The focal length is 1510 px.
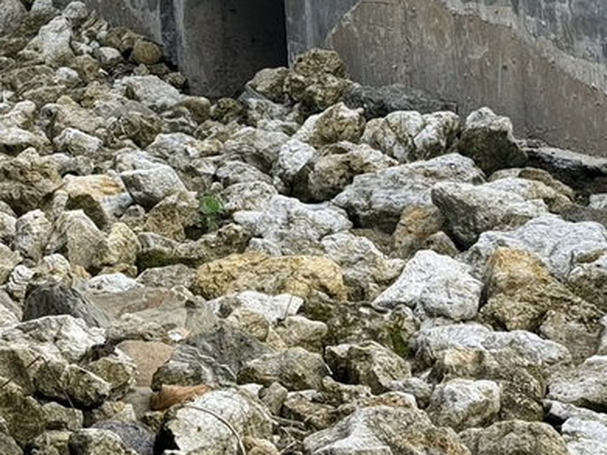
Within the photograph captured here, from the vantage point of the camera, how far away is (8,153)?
8917 mm

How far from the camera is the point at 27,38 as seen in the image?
12.6 meters

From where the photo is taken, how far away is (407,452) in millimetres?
3756

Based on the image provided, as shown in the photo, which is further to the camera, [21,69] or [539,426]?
[21,69]

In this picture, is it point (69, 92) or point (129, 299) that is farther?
point (69, 92)

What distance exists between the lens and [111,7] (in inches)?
481

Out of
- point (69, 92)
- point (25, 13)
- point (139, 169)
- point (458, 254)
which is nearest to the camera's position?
point (458, 254)

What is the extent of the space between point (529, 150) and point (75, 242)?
2.48 m

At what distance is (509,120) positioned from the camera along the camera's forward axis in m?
7.78

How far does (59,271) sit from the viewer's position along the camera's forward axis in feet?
20.2

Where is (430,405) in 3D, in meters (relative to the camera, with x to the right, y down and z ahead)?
(0.38, 0.53, 4.49)

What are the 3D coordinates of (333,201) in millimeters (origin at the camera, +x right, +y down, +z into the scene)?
(152, -128, 7574)

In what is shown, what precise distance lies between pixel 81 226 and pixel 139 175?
4.00 ft

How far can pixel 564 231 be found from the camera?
21.2 feet

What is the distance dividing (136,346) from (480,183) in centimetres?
307

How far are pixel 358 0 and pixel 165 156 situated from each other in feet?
4.92

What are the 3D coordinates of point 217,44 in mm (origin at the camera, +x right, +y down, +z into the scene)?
(-645, -1371, 11449)

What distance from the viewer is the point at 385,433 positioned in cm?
386

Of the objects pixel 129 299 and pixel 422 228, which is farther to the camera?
pixel 422 228

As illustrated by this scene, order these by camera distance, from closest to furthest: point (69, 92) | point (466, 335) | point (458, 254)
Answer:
point (466, 335) < point (458, 254) < point (69, 92)

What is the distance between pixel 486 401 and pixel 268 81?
5647 mm

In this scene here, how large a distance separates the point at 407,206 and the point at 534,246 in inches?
38.7

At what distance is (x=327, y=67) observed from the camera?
940 cm
